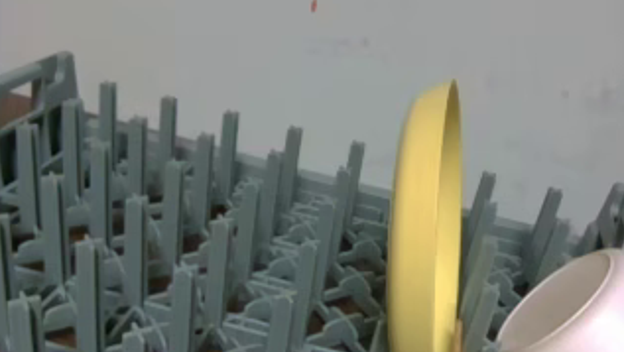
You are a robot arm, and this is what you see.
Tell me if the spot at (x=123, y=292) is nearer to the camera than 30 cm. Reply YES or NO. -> NO.
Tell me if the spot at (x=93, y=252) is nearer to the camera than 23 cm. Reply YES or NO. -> NO.
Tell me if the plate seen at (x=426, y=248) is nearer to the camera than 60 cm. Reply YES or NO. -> YES.
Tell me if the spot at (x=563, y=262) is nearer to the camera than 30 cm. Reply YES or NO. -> NO.
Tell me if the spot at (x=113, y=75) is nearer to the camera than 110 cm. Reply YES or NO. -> YES.
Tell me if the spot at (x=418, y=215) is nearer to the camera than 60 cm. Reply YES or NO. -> YES.
